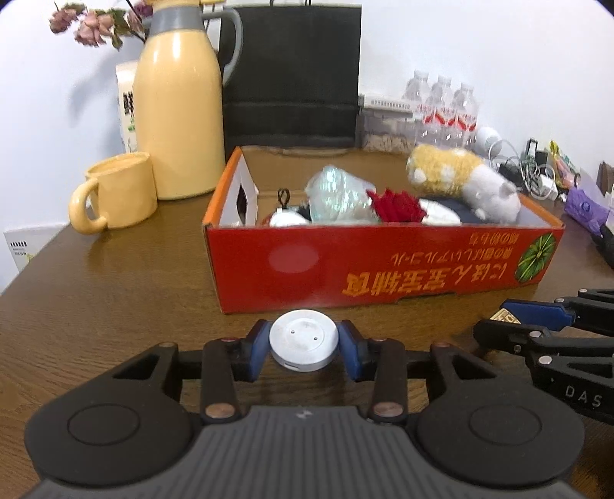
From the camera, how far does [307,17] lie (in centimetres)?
37.2

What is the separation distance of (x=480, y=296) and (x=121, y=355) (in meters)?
0.290

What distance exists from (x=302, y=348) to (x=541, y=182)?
0.793m

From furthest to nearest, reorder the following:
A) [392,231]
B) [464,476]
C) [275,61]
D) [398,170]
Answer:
[275,61], [398,170], [392,231], [464,476]

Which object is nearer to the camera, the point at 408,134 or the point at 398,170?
the point at 398,170

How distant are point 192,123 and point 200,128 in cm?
1.4

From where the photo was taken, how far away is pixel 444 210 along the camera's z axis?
25.2 centimetres

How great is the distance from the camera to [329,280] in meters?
0.189

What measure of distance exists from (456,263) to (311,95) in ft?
1.308

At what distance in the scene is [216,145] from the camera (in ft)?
1.278

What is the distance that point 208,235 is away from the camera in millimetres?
160

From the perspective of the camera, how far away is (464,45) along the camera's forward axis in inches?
18.36

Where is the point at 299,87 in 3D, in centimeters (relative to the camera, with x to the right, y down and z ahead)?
(-0.9, -29.7, 44.3)

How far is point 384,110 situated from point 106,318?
0.492m

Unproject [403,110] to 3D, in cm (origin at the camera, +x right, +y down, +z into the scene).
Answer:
(17.0, -25.3, 43.1)

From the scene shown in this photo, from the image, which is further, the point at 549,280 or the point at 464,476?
the point at 549,280

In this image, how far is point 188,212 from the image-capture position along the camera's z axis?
344mm

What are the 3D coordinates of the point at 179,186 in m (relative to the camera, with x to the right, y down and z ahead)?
(-0.177, -0.098, 0.368)

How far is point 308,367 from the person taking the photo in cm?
13.3

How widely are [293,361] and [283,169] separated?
28.8 cm

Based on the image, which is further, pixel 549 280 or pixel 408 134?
pixel 408 134

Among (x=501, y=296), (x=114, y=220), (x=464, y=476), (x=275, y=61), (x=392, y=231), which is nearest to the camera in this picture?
(x=464, y=476)

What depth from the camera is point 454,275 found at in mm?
203
